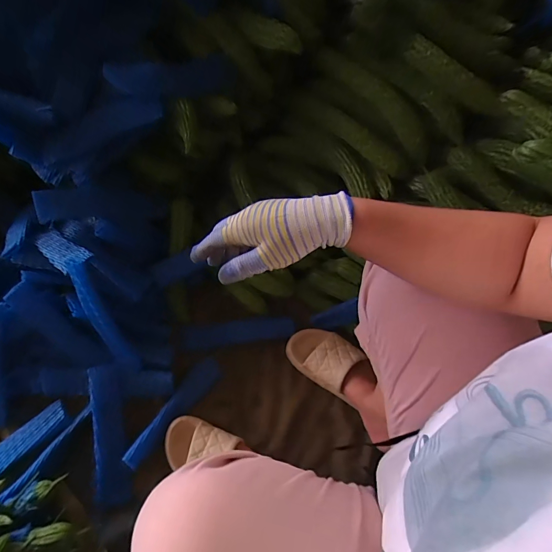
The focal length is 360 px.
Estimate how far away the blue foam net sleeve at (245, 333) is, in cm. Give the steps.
Opposite edges: (181, 341), (294, 324)
Actual span: about 23.9 cm
Span in the image = sqrt((294 - 181)^2 + (341 - 324)^2) = 114 px
Distance from the camera = focal length * actual span / span in the image = 360 * 23.9 / 114 = 75.5 cm
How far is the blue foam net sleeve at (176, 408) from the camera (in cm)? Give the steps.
Opposite edges: (216, 361), (128, 467)
Actual span: about 25.9 cm
Span in the image = sqrt((216 - 128)^2 + (467 - 361)^2) = 138 px
Distance from the camera = focal length * actual span / span in the image = 360 * 25.9 / 138 = 67.6 cm
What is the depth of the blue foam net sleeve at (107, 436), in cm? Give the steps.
Opposite edges: (105, 364), (114, 506)
Actual span: about 25.0 cm
Span in the image = sqrt((114 - 105)^2 + (506 - 364)^2) = 142 px
Distance from the camera = focal length * actual span / span in the image = 360 * 25.0 / 142 = 63.4 cm
